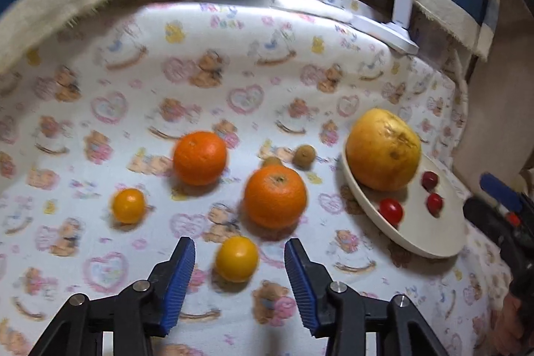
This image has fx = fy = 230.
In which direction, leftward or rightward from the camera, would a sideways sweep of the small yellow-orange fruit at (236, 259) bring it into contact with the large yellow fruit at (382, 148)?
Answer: rightward
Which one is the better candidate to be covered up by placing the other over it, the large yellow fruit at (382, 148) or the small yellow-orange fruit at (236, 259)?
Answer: the small yellow-orange fruit
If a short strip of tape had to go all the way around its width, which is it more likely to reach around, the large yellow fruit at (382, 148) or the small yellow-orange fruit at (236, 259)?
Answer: the small yellow-orange fruit
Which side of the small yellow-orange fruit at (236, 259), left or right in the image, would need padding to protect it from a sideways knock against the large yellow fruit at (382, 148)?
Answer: right
